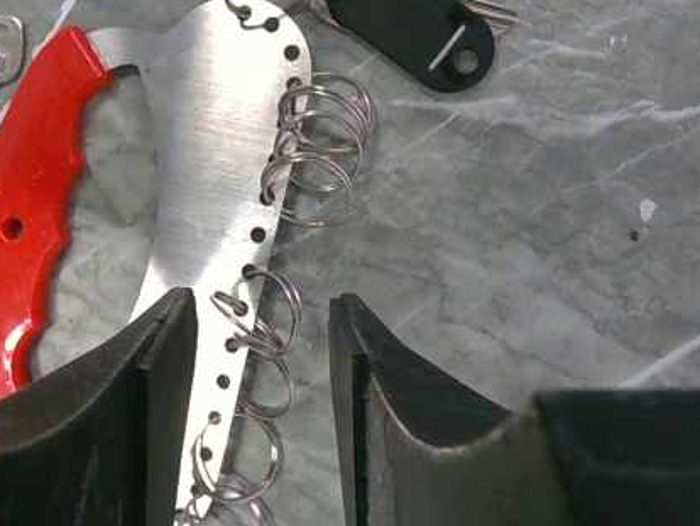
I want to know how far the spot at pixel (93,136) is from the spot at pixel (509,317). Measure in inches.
~4.9 inches
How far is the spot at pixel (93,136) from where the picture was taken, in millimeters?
~182 millimeters
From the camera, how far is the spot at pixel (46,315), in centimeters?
~18.6 centimeters
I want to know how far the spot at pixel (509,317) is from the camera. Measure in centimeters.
~17.5 centimeters
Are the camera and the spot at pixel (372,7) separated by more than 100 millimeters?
yes
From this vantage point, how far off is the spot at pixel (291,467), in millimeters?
~182 millimeters
